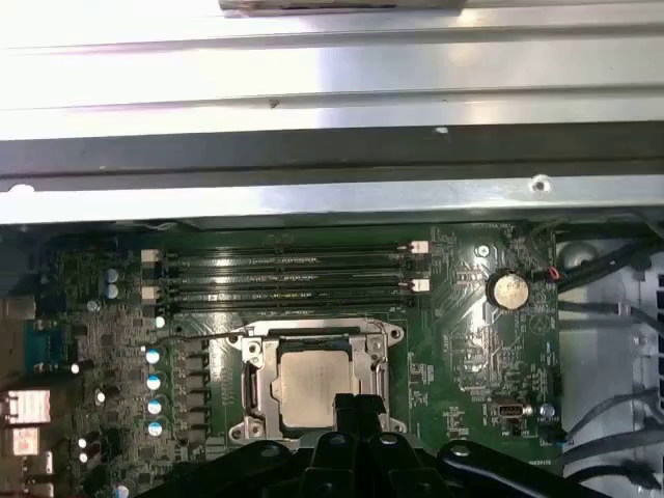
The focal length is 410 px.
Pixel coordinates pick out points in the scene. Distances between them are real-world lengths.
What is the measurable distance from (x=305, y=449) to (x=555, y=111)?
26.3 centimetres

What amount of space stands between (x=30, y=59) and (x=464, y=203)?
30.3 cm

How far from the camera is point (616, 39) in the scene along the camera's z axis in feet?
0.87

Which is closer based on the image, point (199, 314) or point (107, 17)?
point (199, 314)

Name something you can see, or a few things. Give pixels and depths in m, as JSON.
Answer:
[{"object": "round coin battery", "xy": [509, 291], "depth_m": 0.237}, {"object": "cpu", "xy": [311, 385], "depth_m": 0.234}]

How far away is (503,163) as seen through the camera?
9.1 cm

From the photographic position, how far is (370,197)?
0.09 meters

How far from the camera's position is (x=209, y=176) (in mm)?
92

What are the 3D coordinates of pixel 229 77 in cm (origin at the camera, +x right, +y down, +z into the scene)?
(-6.6, -11.6, 26.8)

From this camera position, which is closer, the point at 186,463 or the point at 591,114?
the point at 186,463

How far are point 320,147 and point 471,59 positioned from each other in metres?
0.23

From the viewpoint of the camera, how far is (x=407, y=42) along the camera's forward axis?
26.9cm

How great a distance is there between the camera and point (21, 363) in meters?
0.23

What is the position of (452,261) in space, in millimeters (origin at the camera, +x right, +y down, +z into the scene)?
(72, 4, 243)

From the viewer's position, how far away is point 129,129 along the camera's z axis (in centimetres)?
26.6

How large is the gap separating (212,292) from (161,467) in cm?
10.8

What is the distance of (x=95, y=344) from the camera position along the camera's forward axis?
243mm

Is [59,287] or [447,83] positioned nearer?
[59,287]
